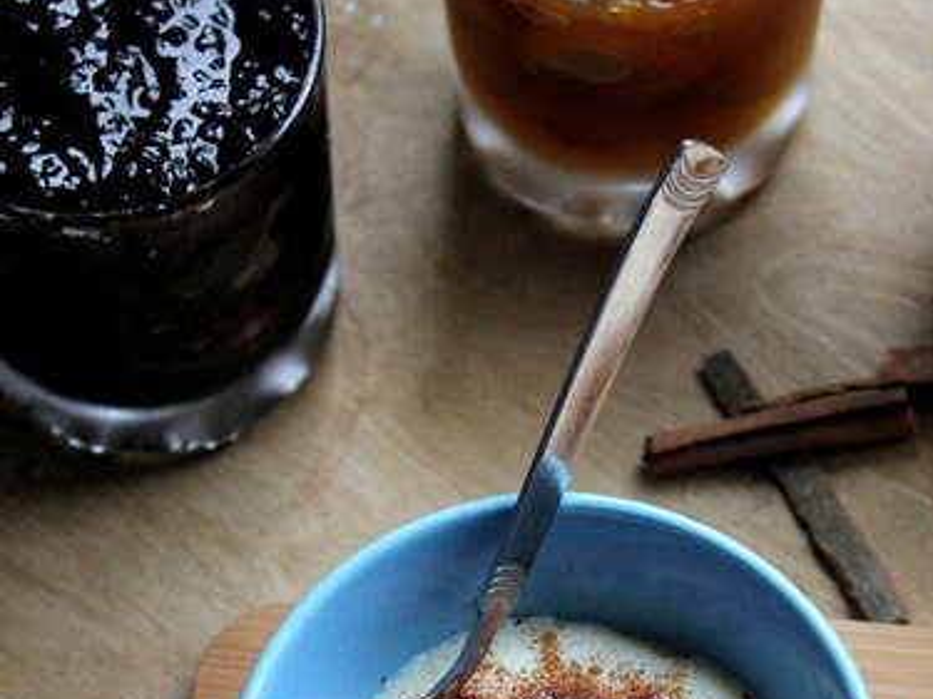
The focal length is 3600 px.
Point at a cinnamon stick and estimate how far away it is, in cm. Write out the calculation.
Location: (784, 431)
Edge pixels: (645, 456), (911, 409)
Size in pixels = sqrt((911 - 645)^2 + (456 - 409)^2) = 270 px
Physical size: about 5.7 cm
Depth = focal length * physical size / size in pixels = 3600 * 5.7 / 270 = 76.0 cm
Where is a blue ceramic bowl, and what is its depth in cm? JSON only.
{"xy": [573, 585], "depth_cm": 68.6}
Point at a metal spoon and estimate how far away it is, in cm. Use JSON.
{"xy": [536, 486], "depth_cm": 66.2}
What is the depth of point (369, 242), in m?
0.790
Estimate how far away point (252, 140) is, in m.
0.707
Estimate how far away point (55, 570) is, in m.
0.753
